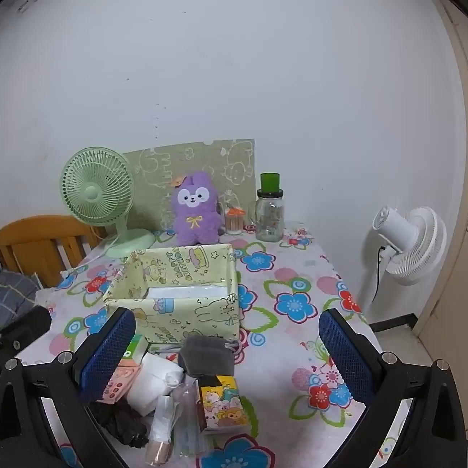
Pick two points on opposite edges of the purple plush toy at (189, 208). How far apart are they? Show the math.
Actual span ≈ 12.4 cm
Edges: (173, 210), (216, 206)
Span in the image = √((216 − 173)² + (210 − 206)²) = 43 px
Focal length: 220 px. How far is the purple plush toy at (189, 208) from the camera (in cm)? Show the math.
Distance = focal length × actual span / span in the image = 220 × 12.4 / 43 = 63.4 cm
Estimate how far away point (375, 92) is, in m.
0.501
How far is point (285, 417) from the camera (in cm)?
20.4
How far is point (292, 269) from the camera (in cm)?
48.7
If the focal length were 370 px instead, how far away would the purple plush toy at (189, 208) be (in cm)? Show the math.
Distance = focal length × actual span / span in the image = 370 × 12.4 / 43 = 106.7 cm
